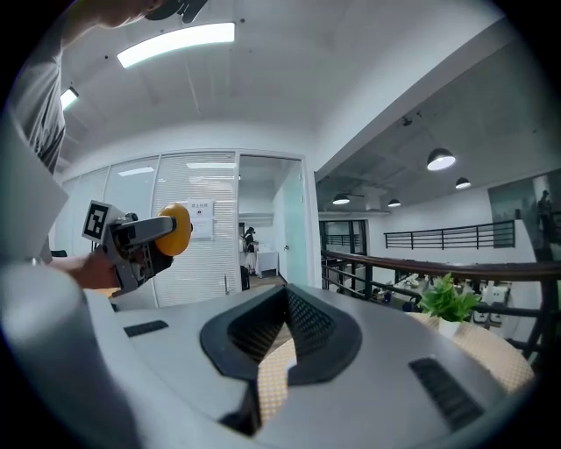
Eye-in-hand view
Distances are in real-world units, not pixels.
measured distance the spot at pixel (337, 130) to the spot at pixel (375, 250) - 23 feet
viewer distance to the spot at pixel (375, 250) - 20 feet
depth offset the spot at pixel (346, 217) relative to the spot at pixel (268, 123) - 13 feet
